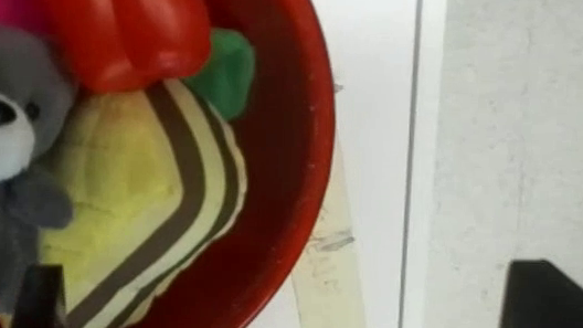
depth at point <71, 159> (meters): 0.19
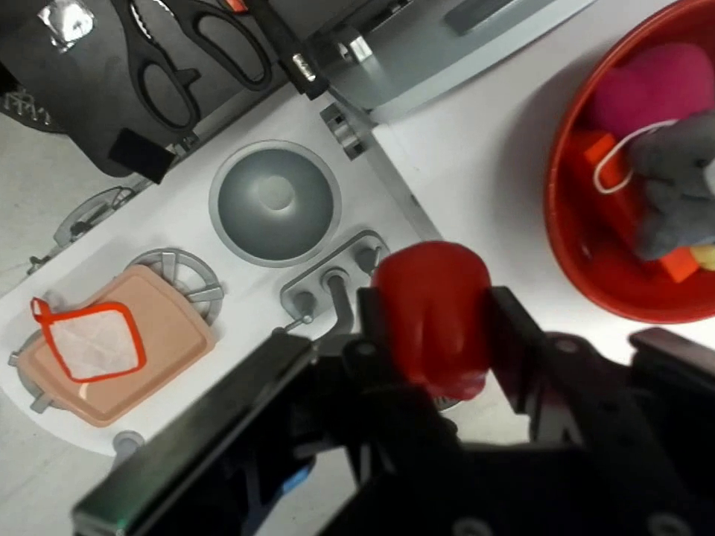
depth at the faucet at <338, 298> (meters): 0.66
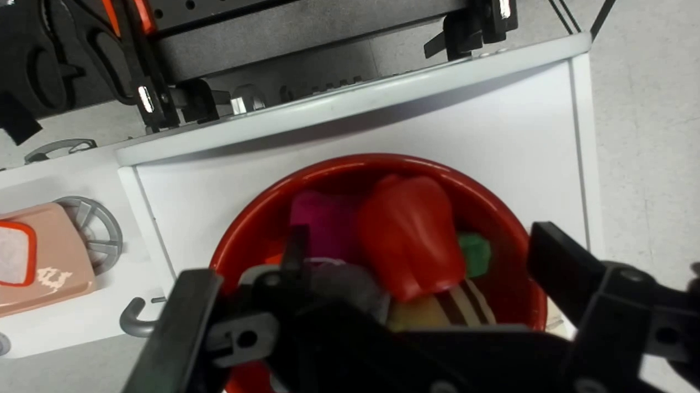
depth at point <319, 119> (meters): 0.17
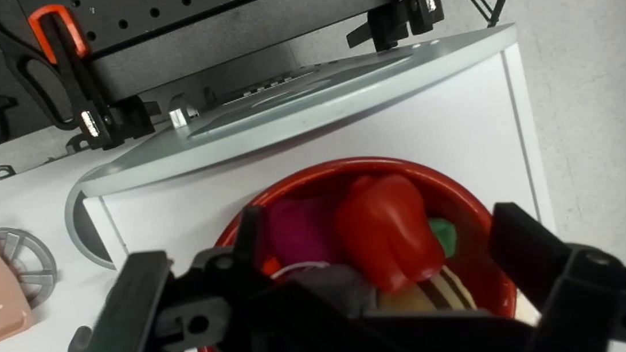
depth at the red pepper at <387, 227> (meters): 0.18
